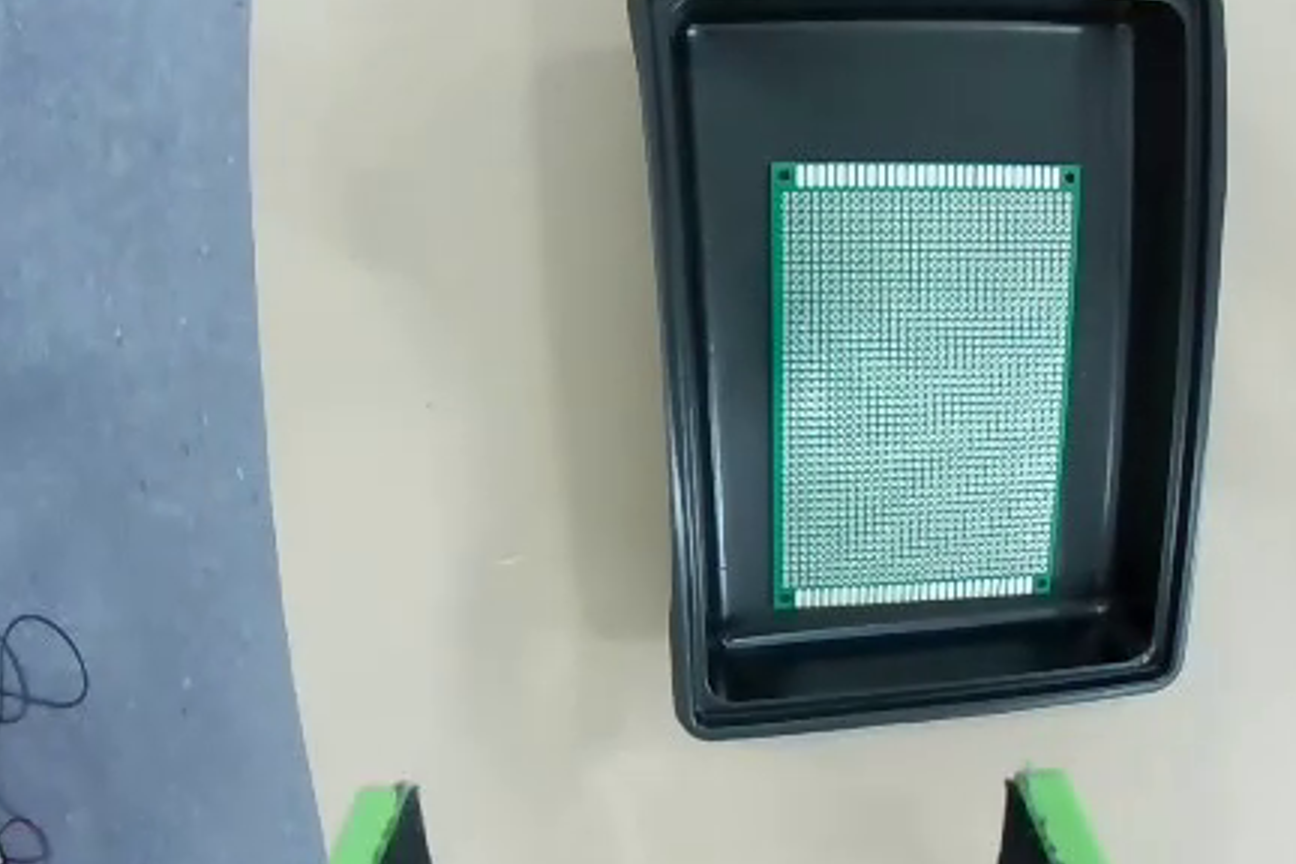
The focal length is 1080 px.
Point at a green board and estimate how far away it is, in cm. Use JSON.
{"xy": [925, 388], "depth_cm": 27.5}
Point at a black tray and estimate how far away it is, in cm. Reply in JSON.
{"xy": [931, 10], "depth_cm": 23.5}
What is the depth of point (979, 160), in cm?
25.5
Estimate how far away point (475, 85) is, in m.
0.244
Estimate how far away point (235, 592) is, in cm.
122.9
